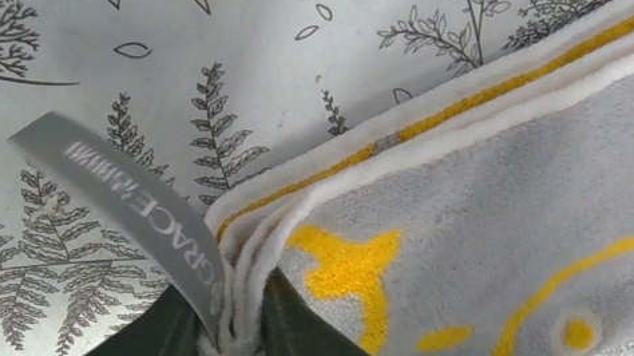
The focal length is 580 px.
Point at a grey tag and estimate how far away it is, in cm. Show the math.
Location: (60, 145)
Opposite edges: (43, 116), (222, 295)
Apparent span = √((222 - 43)² + (295 - 116)²) = 253 px
Real span ≈ 5.2 cm
Distance = focal length · real span / apparent span = 580 · 5.2 / 253 = 11.9 cm
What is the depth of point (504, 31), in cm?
13.9
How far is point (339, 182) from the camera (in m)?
0.142
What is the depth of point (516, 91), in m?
0.146
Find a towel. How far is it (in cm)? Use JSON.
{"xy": [545, 214], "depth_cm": 17.7}
